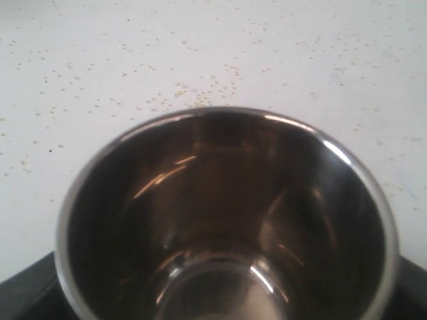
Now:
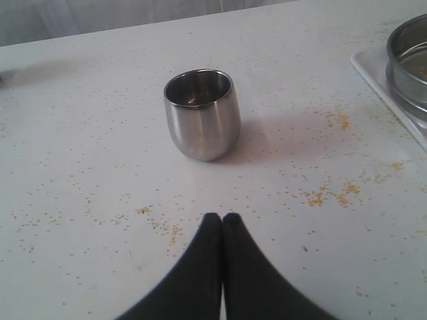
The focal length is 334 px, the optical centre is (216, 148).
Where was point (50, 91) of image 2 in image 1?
out of view
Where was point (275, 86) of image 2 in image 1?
[395, 128]
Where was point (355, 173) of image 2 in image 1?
out of view
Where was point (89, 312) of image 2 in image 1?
out of view
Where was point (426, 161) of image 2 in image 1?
out of view
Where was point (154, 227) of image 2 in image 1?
out of view
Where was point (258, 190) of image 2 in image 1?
out of view
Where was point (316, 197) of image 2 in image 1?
out of view
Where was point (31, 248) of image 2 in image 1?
out of view
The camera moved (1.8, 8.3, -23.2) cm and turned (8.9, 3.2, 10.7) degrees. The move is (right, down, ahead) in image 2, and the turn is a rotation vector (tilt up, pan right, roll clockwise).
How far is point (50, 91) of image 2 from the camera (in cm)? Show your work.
Match in image 1: out of view, so can't triangulate
Depth ≈ 50.5 cm
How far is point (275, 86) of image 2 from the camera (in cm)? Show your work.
Match in image 1: (395, 128)
Lens distortion: small
Corrected for the turn = (395, 128) rotated by (-8.9, -3.2, -10.7) degrees = (369, 149)
Parallax in x = 369 - 275 = 94 px
Pixels from centre = 369 - 216 = 153 px
Depth = (focal length · move right - pixels from centre · move ahead) / parallax = (334 · 1.8 - 153 · (-23.2)) / 94 = (601.2 - (-3549.6)) / 94 = 4150.8 / 94 = 44.2 cm
